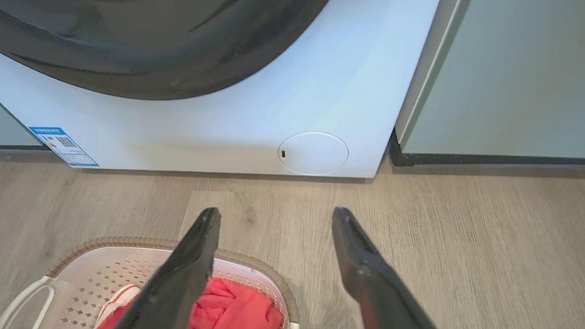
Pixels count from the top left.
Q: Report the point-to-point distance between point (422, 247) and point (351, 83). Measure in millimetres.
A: ~299 mm.
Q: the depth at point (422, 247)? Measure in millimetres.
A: ~464 mm.
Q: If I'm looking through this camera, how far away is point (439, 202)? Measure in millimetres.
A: ~514 mm.
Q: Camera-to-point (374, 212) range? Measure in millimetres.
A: ~502 mm.
